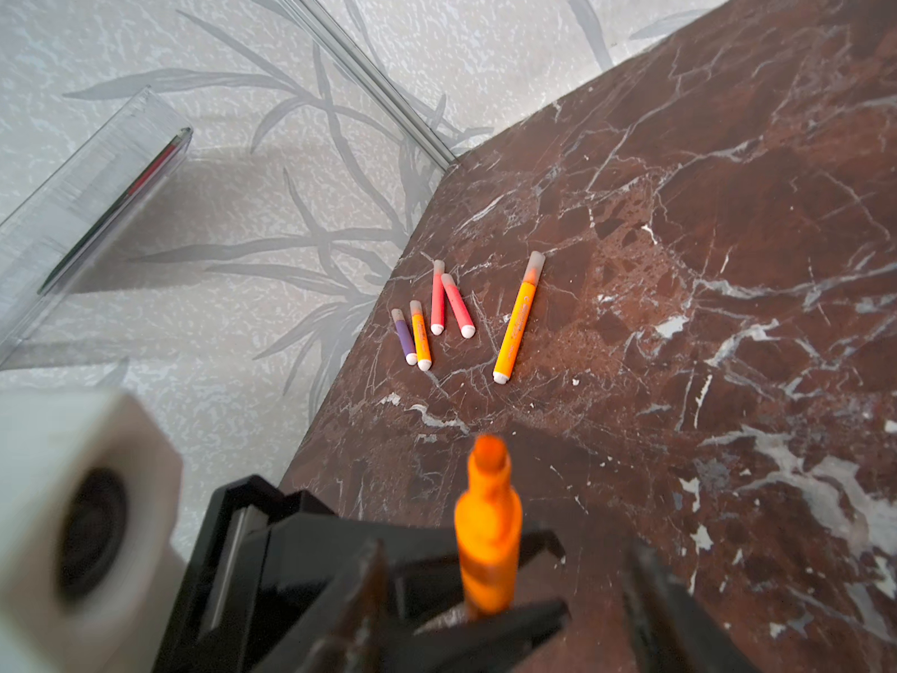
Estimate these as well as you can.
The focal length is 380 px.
Query: Are the gripper and the pen cap at (534, 267) aligned to within 2.7 cm?
Result: No
Query: Along the approach axis only, how far from the fingertips to the pen cap at (534, 267)? A rough figure will do.
Result: 31 cm
